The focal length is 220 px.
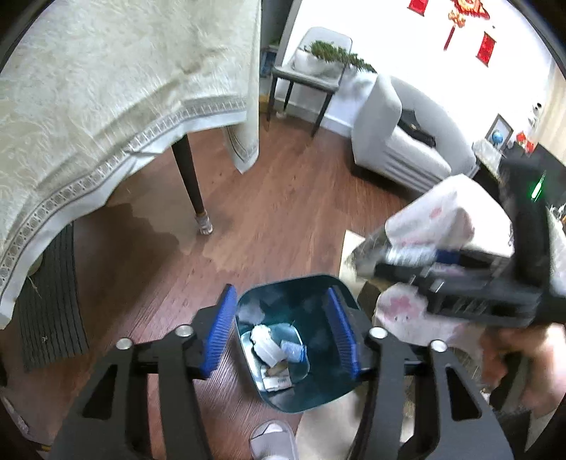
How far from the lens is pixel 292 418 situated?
0.43m

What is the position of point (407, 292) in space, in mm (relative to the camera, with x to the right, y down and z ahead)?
(208, 95, 306)

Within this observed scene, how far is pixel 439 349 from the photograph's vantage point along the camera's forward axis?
0.196ft

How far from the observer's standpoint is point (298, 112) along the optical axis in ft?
5.22

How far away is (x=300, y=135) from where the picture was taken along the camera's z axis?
139.4 cm

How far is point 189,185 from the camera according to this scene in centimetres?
54.7

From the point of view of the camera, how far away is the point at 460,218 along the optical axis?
0.839ft

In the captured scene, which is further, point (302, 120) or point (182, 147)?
point (302, 120)

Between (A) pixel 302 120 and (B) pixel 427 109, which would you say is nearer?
(B) pixel 427 109

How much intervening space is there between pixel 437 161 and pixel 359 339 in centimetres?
132.5

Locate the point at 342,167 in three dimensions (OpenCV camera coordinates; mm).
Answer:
(375, -413, 1255)

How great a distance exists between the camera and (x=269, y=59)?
8.057 ft

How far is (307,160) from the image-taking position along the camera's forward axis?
1199 millimetres

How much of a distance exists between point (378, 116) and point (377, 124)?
0.04 metres

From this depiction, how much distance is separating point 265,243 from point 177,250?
308mm

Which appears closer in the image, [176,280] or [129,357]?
[129,357]

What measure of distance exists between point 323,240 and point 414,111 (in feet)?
4.09
